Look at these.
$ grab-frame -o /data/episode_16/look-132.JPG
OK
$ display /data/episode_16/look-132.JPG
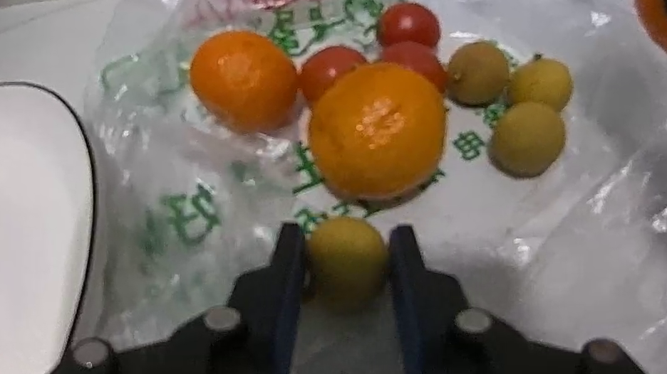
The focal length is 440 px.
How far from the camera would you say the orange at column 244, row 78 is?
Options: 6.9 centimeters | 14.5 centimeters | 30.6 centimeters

14.5 centimeters

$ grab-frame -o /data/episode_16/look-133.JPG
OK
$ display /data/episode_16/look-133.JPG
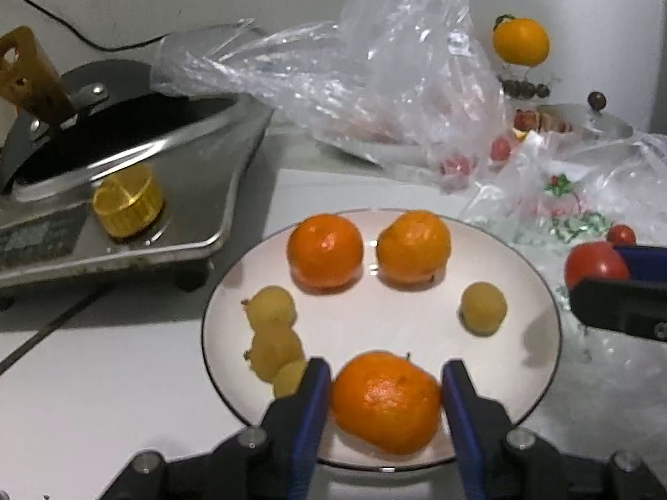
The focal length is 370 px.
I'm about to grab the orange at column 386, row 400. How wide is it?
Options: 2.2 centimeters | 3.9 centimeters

3.9 centimeters

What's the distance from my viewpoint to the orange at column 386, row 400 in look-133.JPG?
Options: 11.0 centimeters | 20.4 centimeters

11.0 centimeters

